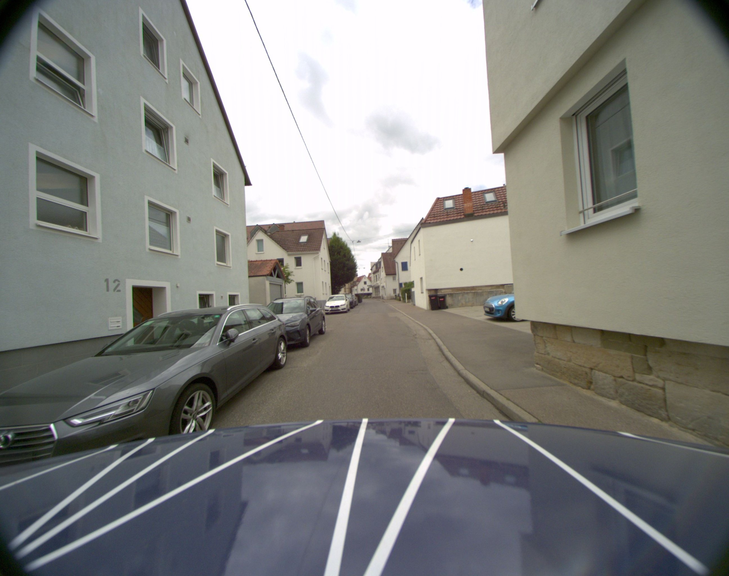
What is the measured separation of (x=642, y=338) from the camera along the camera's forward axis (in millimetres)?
2360

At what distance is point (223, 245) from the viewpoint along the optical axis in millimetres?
10611

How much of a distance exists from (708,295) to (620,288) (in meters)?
0.66

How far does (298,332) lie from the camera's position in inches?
276

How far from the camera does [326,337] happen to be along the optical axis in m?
9.84

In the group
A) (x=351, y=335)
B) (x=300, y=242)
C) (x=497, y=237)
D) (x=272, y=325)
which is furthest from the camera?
(x=300, y=242)

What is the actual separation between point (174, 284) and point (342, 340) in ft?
18.2

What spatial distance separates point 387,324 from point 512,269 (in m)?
8.97

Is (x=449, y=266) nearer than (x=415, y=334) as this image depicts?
No

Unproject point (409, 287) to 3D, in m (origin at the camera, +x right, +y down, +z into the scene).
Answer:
(5.44, -0.39, 32.20)

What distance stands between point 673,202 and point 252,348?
5.12 m

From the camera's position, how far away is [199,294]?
902cm

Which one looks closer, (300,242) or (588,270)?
(588,270)

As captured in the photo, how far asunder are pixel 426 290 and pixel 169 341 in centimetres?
1475

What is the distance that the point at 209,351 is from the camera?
3.91m

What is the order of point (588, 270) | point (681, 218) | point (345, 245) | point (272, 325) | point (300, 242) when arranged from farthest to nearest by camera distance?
point (345, 245) → point (300, 242) → point (272, 325) → point (588, 270) → point (681, 218)

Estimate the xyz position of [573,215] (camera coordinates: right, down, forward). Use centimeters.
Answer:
(257, -93, 317)

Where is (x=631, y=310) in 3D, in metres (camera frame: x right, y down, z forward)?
(2.54, 0.19, 2.45)

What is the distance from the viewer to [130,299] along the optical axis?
669cm

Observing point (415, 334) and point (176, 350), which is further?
point (415, 334)

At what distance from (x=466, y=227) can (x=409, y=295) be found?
16.1 meters

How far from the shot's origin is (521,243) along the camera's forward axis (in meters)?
4.08

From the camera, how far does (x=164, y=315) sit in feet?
24.5
